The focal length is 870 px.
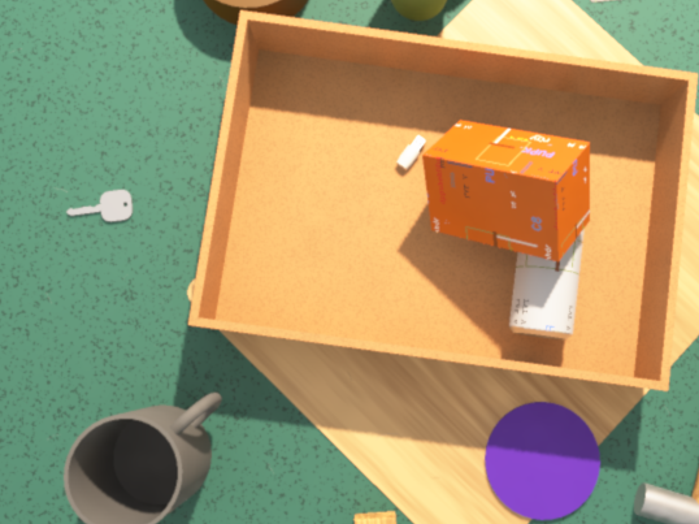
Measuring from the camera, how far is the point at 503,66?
0.738 metres

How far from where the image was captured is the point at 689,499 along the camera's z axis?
0.722 meters

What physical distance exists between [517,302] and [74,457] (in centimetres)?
36.4

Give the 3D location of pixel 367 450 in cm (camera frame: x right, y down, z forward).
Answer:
(1.5, 16.1, 75.3)

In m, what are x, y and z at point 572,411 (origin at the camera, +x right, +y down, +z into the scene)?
(0.192, 0.129, 0.747)

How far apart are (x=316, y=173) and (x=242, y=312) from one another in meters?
0.138

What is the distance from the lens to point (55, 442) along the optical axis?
2.504 ft

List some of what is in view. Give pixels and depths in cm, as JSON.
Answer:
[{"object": "box", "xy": [508, 187], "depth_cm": 65.8}, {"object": "mug", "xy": [139, 466], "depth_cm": 75.5}, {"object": "coaster", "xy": [542, 460], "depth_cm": 74.3}]

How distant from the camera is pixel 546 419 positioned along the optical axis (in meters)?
0.747

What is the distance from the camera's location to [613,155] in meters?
0.770

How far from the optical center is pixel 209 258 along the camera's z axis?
70.6cm

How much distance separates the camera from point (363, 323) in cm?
76.1

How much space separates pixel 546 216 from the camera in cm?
65.2

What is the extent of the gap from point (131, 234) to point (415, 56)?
0.293 m

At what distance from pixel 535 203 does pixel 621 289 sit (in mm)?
161
